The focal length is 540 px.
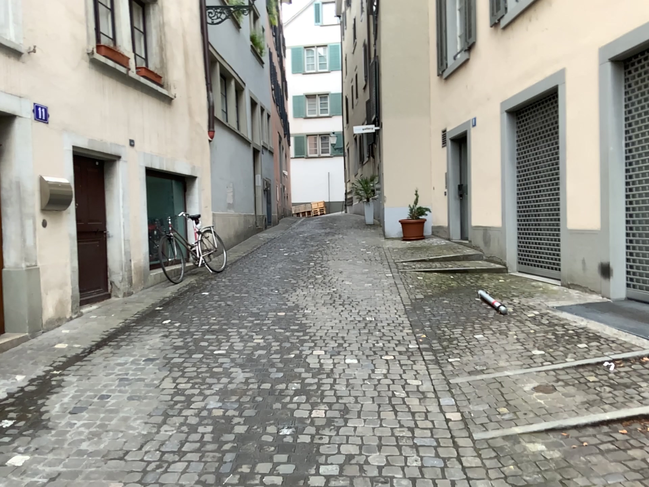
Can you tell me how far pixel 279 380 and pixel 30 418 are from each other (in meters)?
1.56

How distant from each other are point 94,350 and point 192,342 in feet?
2.68

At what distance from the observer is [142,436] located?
299 centimetres

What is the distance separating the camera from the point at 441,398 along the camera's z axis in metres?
3.43

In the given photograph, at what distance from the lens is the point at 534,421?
9.95 feet

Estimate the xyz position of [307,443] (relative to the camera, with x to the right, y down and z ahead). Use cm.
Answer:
(-7, 108, 290)

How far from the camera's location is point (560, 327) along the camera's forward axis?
464 cm

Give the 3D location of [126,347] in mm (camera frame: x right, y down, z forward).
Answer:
(-1650, 890, 4617)

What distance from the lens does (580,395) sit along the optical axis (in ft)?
10.8

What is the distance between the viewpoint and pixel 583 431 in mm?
2900

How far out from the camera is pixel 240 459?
276cm

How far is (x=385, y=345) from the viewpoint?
14.9ft

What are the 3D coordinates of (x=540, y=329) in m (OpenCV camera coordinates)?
(1.90, 0.74, 4.62)

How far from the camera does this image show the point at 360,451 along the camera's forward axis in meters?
2.81

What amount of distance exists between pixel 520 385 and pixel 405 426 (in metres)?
0.92
